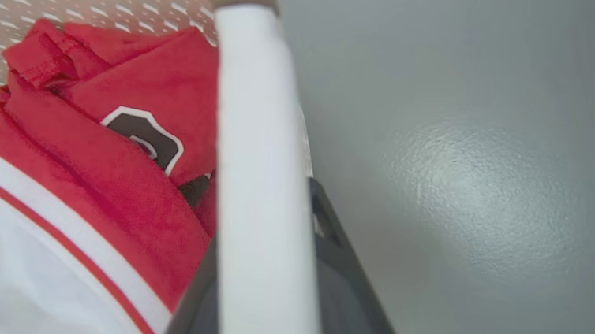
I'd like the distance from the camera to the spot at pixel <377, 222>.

From where the picture was taken, the spot at pixel <377, 222> is about 8.2 inches away.

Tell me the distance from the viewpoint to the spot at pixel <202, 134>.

The distance from the camera to the spot at pixel <202, 134> is 6.1 inches.

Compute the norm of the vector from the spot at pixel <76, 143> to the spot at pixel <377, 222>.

Measured in 3D, the distance from the spot at pixel <76, 143> to the spot at pixel <377, 222> is 5.8 inches.

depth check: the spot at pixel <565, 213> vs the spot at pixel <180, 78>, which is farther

Between the spot at pixel <565, 213> and the spot at pixel <180, 78>, the more distant from the lens is the spot at pixel <565, 213>.

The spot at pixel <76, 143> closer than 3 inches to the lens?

no

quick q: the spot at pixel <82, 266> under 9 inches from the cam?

yes

